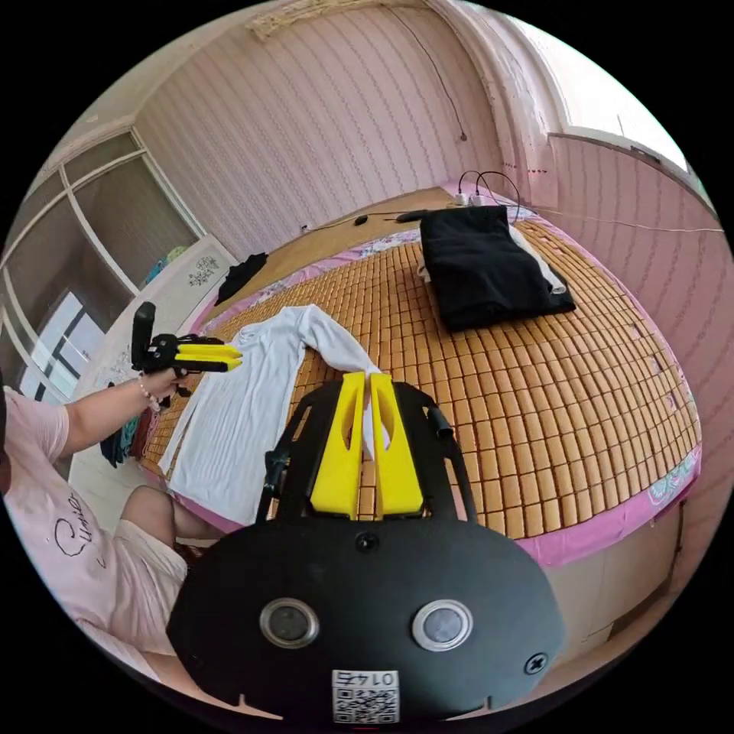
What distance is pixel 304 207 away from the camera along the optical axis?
1.501 metres

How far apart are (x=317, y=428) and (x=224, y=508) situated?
21.92 inches

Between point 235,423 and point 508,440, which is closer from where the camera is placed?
point 508,440

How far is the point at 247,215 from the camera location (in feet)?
4.921

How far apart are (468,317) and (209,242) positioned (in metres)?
2.422

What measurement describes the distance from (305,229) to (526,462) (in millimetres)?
2174

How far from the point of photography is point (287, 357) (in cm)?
58.2

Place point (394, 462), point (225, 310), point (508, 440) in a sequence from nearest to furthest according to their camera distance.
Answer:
1. point (394, 462)
2. point (508, 440)
3. point (225, 310)

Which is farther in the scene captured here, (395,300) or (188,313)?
(188,313)

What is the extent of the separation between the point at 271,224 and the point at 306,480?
7.429ft

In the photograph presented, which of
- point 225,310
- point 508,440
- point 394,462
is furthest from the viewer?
point 225,310

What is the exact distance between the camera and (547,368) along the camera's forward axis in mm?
309

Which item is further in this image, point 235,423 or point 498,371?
point 235,423

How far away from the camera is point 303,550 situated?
0.041m

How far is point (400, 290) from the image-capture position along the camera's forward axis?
59.2cm

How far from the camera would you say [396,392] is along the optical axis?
0.330ft

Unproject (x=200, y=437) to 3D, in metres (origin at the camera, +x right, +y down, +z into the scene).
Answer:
(-0.576, 0.224, 0.586)

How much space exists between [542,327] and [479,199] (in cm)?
69.0

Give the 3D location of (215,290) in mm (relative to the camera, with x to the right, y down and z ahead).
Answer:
(-1437, -772, 1639)

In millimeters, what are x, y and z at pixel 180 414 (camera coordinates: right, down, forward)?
(-863, 192, 754)

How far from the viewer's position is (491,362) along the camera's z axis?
1.189 ft

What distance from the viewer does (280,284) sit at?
102.9 cm

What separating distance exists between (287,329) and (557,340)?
74.0cm
